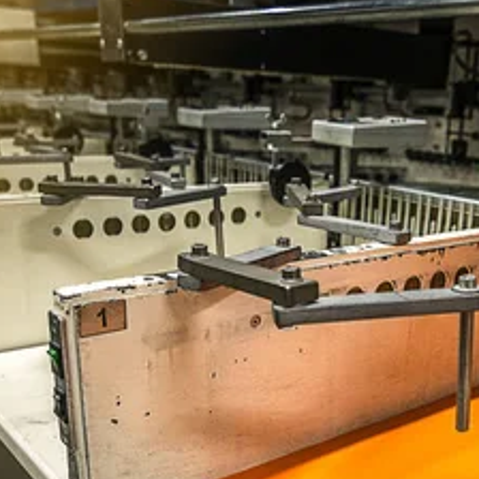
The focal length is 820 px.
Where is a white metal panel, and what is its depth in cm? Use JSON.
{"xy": [272, 375], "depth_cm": 70.0}
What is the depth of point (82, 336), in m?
0.589
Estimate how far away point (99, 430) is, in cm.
61.8
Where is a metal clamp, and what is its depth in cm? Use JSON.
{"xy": [343, 308], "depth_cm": 57.3}
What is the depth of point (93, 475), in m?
0.624
